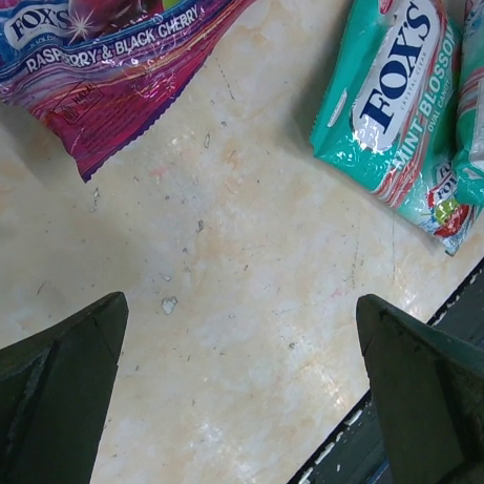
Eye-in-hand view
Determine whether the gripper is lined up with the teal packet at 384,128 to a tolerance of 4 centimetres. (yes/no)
No
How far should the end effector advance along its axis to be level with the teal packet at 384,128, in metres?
About 0.12 metres
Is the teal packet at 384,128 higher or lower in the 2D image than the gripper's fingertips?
Higher
